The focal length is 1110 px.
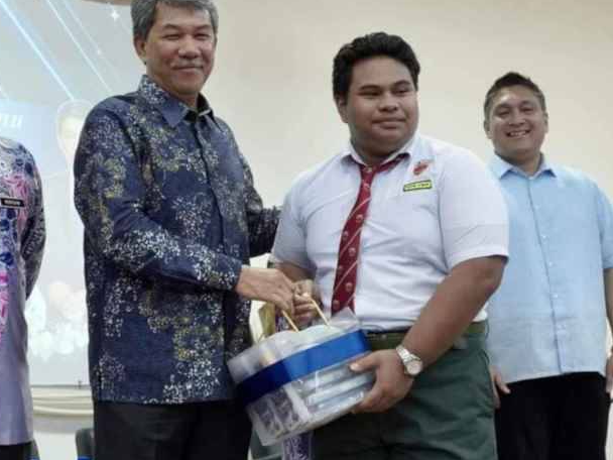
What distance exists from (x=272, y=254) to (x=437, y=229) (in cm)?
44

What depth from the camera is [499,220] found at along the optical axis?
2.19m

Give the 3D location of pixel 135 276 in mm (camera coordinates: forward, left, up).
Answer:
(2082, 323, -89)

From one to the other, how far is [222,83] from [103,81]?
69cm

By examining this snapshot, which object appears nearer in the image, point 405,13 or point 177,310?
point 177,310

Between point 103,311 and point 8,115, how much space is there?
3.63 metres

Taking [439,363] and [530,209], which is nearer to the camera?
[439,363]

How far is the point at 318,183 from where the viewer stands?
2404mm

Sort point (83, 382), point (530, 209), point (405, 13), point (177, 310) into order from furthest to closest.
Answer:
1. point (405, 13)
2. point (83, 382)
3. point (530, 209)
4. point (177, 310)

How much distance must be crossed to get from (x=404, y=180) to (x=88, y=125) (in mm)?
647

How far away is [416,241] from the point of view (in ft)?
7.23

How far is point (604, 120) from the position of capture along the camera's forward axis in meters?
7.42

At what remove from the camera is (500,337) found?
3197 mm

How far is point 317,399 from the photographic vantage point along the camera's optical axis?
1974 mm

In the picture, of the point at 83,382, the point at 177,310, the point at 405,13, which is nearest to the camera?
the point at 177,310

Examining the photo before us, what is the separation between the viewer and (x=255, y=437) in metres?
4.76

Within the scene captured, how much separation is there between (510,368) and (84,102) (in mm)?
3265

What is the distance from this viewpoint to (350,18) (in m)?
6.63

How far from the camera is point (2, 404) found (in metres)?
2.13

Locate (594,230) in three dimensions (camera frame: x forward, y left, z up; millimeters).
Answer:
(3333, -856, -1)

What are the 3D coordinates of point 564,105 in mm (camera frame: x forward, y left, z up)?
(7310, -1684, 815)

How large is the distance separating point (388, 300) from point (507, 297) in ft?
3.79
